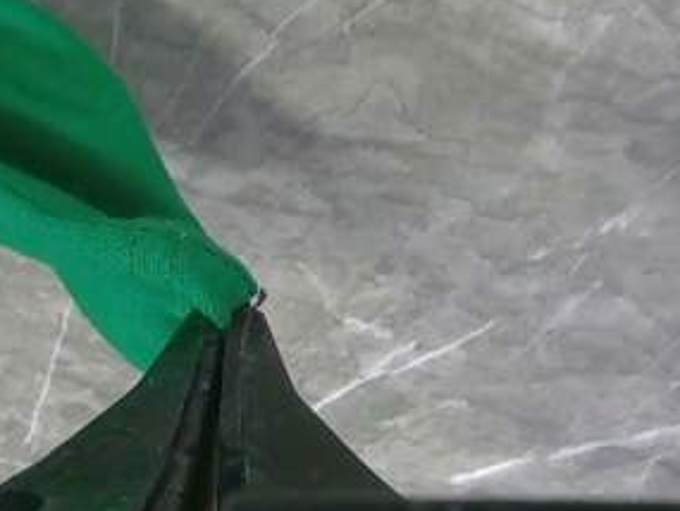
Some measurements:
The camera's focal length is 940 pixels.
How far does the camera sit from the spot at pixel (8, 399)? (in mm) about 284 millimeters
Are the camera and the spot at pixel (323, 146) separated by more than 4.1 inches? yes
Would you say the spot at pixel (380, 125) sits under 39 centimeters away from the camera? yes
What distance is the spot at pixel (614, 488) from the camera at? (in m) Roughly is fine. about 0.28 meters
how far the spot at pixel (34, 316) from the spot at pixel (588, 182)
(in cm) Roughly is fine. about 16 centimeters
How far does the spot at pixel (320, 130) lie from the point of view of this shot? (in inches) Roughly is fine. about 9 inches
